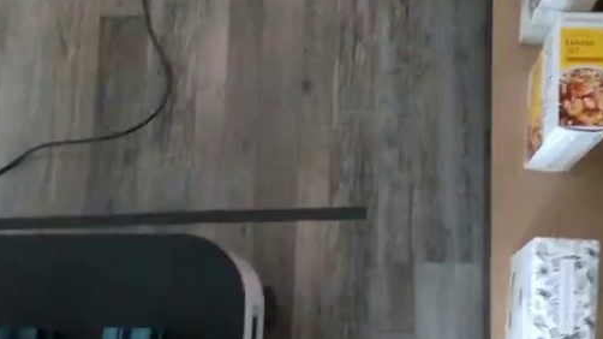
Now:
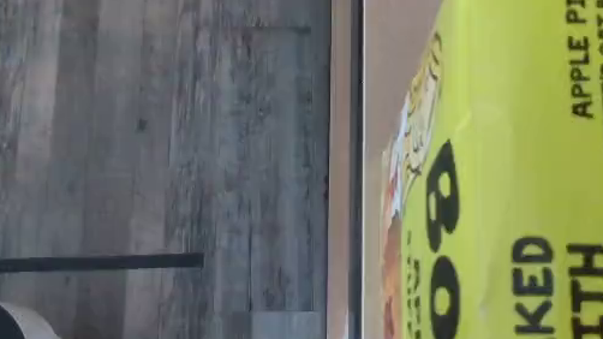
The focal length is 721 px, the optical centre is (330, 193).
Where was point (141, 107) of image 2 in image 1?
[305, 69]
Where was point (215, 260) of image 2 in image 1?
[377, 213]
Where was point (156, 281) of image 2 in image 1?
[323, 232]
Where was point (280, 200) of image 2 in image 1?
[439, 156]
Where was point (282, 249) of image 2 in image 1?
[442, 203]
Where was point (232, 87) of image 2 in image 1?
[391, 47]
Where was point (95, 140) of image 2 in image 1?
[264, 100]
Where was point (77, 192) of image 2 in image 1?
[250, 150]
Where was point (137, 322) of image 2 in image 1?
[307, 270]
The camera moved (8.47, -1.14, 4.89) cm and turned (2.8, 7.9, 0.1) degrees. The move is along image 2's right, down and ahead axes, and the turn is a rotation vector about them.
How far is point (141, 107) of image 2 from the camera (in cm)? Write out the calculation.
Match in image 1: (305, 69)
Lens distortion: small
With the camera's turn undone = (305, 69) rotated by (-2.8, -7.9, -0.1) degrees = (205, 104)
Shift in x = 205 − 141 = 64 px
Pixels from centre = 205 − 330 = -125 px
Depth = (focal length × move right − pixels from centre × move ahead) / shift = (721 × 8.47 − (-125) × 4.89) / 64 = (6106.87 − (-611.25)) / 64 = 6718.12 / 64 = 105.0 cm
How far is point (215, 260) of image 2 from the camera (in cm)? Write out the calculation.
Match in image 1: (377, 213)
Lens distortion: small
With the camera's turn undone = (377, 213) rotated by (-2.8, -7.9, -0.1) degrees = (277, 248)
Shift in x = 277 − 215 = 62 px
Pixels from centre = 277 − 330 = -53 px
Depth = (focal length × move right − pixels from centre × move ahead) / shift = (721 × 8.47 − (-53) × 4.89) / 62 = (6106.87 − (-259.17)) / 62 = 6366.04 / 62 = 102.7 cm
